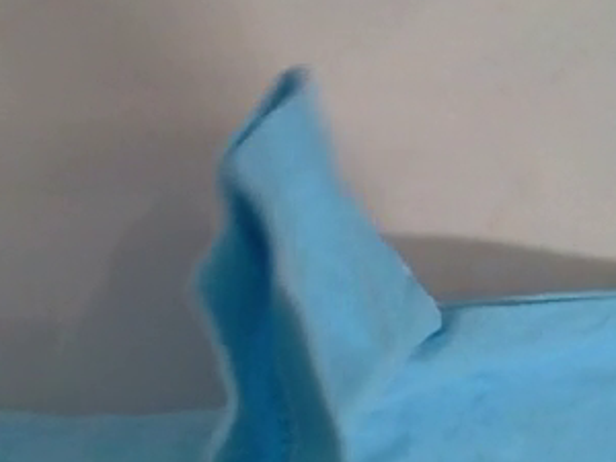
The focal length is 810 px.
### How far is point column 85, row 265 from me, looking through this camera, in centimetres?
Approx. 23.8 centimetres.

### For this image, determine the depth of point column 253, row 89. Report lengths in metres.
Approx. 0.266 metres.

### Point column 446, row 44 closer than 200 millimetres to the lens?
Nope.

